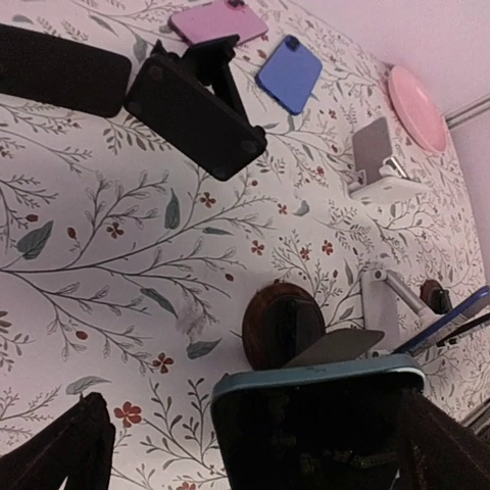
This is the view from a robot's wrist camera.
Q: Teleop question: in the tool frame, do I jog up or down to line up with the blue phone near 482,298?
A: down
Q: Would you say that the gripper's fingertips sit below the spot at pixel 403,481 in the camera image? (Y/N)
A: N
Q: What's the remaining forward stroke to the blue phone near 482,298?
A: ~156 mm
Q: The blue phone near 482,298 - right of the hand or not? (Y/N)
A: Y
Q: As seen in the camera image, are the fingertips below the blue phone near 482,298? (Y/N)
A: Y
